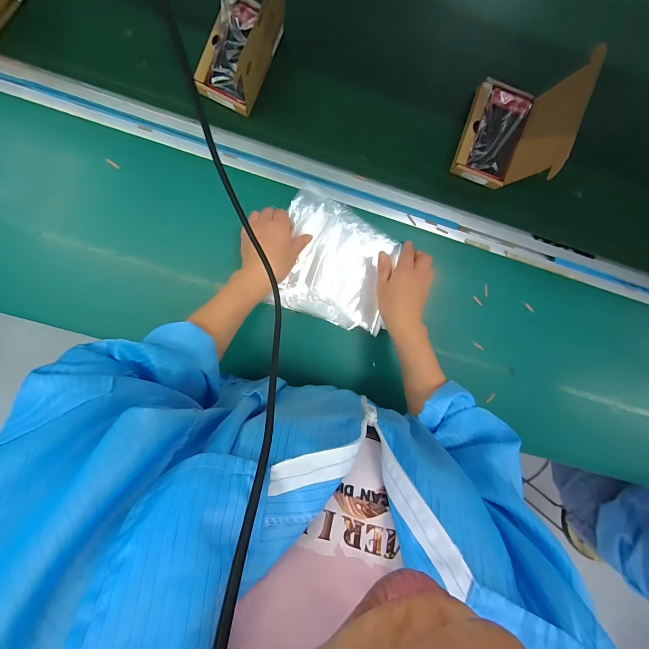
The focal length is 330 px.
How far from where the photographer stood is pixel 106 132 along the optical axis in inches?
18.17

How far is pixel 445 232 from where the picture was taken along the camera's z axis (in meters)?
0.518

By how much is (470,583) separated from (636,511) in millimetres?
997

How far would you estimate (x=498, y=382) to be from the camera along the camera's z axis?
93.8 centimetres

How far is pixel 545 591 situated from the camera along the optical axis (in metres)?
0.200

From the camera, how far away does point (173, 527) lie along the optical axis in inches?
6.20

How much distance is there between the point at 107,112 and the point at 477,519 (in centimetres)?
64.5

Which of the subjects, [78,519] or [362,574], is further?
[362,574]

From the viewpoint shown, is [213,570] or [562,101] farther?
[562,101]

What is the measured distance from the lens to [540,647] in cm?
16.1

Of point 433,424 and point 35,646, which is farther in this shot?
point 433,424

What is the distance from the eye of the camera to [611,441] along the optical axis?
783 mm

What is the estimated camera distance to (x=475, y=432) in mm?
363

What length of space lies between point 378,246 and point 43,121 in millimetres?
494

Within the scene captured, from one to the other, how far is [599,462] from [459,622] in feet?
3.323

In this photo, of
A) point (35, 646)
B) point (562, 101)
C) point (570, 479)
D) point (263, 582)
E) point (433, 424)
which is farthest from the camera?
point (570, 479)

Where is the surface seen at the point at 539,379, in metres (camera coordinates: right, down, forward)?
(0.571, 0.147, 0.874)

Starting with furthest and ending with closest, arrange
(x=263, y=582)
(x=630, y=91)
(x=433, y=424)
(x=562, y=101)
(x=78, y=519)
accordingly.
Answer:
1. (x=630, y=91)
2. (x=562, y=101)
3. (x=433, y=424)
4. (x=263, y=582)
5. (x=78, y=519)

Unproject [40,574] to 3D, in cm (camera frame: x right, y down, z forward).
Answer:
(-11.1, 9.8, 12.9)

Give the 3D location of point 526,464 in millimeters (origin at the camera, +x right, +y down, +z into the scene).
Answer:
(868, 603, 1413)

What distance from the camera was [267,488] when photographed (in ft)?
0.619

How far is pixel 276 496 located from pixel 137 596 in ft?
0.242

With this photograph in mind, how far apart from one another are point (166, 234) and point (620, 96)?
1.075 meters
